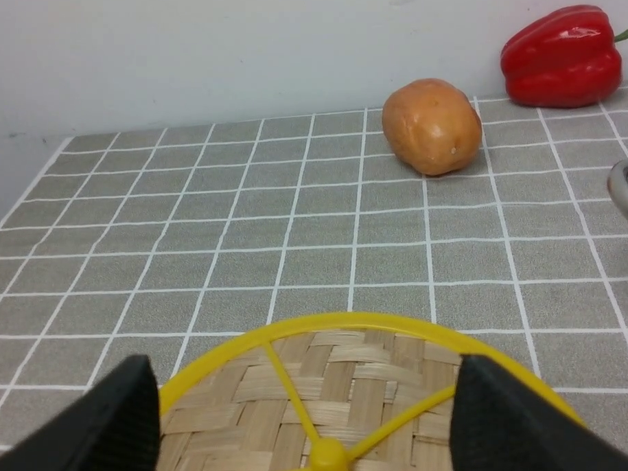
Distance of the central knob at (327, 459) relative to the lid at (331, 380)? Measure in cm. Return JSON.
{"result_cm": 5.5}
Find the distance between the point at (425, 455) and the point at (331, 343). Measure in cm. Return JSON.
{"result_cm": 8.0}
What is the depth value of the point at (331, 343)? Measure in cm. Return JSON.
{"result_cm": 30.4}
Say the depth of the lid at (331, 380). Measure in cm. Return JSON.
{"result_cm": 27.7}
